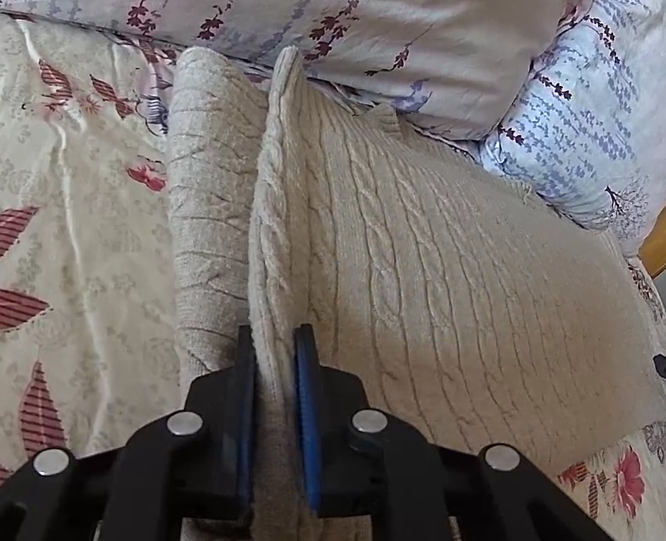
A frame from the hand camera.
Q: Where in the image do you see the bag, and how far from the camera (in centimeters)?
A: Can't see any bag.
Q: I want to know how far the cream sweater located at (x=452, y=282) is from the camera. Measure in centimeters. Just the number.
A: 17.9
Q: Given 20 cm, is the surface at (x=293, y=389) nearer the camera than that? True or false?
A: True.
